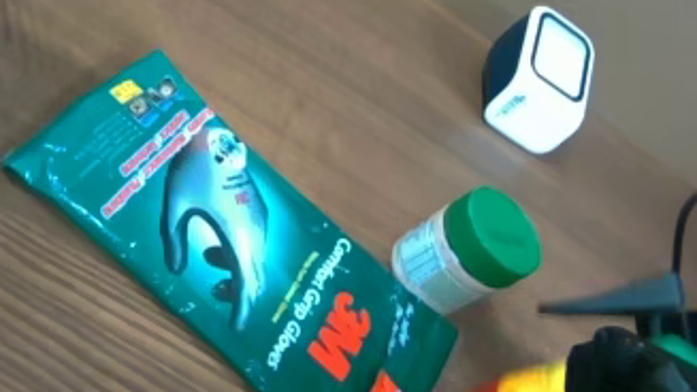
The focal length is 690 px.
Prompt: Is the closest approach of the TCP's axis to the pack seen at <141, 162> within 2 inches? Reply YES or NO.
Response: NO.

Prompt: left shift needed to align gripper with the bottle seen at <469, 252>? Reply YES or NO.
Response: NO.

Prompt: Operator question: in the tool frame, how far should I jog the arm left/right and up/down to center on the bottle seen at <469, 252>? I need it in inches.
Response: Right by 5.4 inches / down by 7.9 inches.

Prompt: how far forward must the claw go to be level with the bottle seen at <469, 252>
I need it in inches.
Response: 11.4 inches.

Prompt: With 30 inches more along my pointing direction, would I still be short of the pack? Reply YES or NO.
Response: NO.

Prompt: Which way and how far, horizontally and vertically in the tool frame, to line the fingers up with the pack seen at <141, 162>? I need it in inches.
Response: Left by 2.7 inches / down by 5.3 inches.

